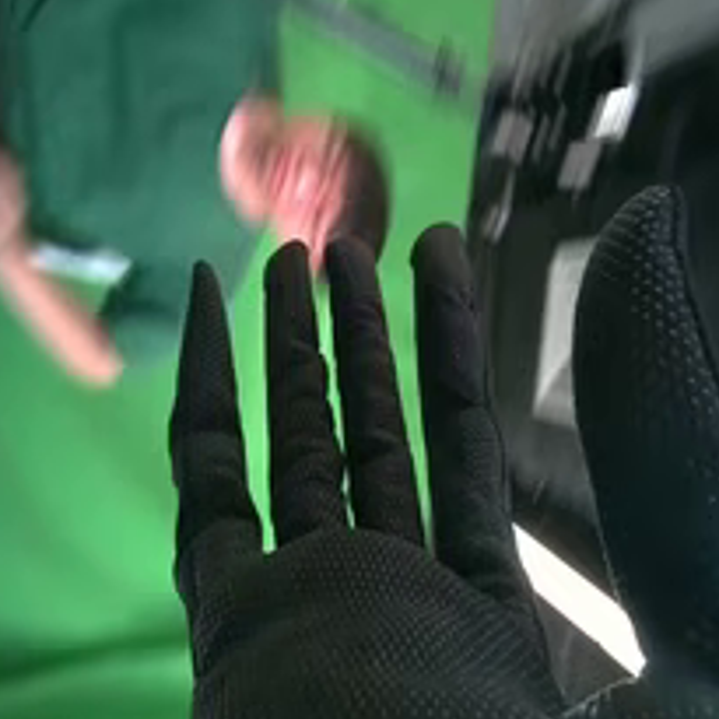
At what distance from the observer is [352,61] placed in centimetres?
139.5

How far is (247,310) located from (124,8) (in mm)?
555

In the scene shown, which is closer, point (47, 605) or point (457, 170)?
point (47, 605)

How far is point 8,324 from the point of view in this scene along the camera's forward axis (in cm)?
104.4

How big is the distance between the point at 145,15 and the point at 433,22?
3.430 ft

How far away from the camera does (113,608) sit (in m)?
1.175

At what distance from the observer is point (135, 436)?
3.771 feet

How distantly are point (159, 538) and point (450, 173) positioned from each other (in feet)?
4.199

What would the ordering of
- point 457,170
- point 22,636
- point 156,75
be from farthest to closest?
point 457,170
point 22,636
point 156,75

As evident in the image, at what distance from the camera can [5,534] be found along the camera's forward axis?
3.527 feet

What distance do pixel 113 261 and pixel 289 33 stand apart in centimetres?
73.8

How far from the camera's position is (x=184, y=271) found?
0.882 metres

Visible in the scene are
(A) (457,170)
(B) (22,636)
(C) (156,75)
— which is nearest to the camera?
(C) (156,75)

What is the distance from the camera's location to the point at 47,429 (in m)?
1.083

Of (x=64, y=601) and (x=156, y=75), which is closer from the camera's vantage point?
(x=156, y=75)

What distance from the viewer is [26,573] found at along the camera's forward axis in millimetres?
1100

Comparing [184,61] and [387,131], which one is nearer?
[184,61]

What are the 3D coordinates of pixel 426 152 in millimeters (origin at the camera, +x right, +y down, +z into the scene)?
(256, -450, 1542)

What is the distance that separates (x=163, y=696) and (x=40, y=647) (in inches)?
13.88

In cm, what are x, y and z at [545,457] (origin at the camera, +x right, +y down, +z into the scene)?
(92.3, 27.5, 198.3)

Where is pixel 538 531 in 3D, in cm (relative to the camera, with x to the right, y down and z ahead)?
(86.8, 47.0, 193.3)

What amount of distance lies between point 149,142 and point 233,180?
0.170m

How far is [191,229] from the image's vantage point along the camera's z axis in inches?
34.20
